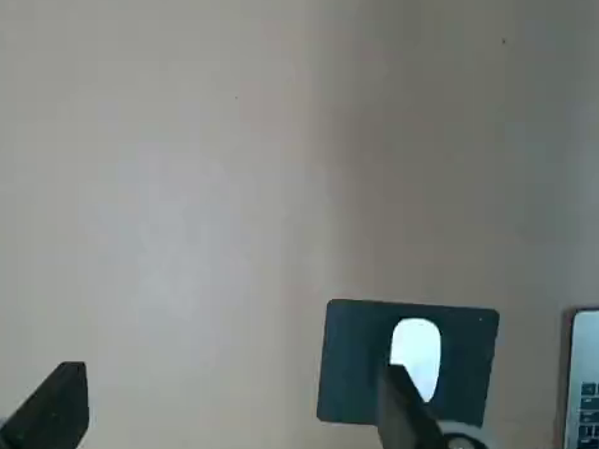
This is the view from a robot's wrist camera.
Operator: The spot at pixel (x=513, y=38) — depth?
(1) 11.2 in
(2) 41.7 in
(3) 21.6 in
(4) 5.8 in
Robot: 3
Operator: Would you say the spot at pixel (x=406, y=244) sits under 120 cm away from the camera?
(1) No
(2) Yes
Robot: 2
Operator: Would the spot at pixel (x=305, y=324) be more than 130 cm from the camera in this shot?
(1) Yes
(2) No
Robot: 2
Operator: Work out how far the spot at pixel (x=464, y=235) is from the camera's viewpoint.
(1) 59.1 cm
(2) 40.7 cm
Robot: 1
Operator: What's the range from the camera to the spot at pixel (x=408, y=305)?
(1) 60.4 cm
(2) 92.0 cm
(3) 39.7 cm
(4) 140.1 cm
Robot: 1
